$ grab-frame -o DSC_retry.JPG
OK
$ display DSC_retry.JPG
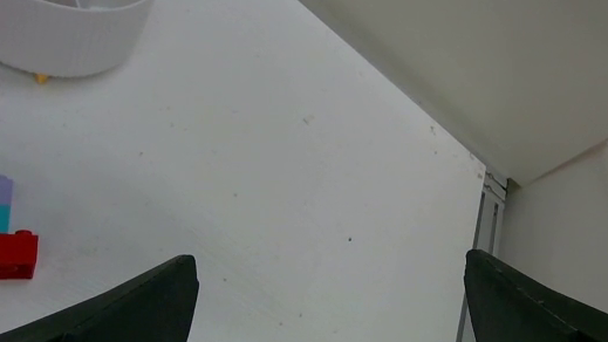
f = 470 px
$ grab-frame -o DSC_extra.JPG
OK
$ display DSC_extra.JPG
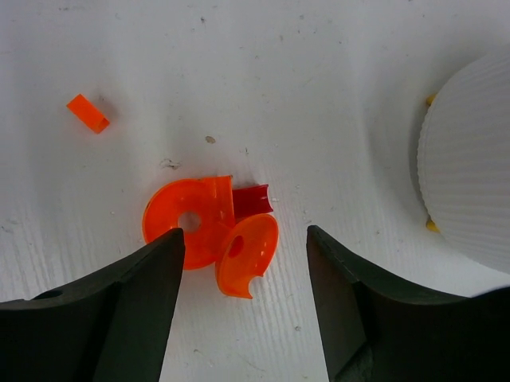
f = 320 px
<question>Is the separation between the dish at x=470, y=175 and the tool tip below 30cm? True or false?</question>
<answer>True.</answer>
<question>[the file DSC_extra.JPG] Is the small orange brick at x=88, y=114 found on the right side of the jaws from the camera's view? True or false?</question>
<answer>False.</answer>
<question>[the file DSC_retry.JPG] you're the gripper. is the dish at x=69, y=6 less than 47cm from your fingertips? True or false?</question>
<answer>True.</answer>
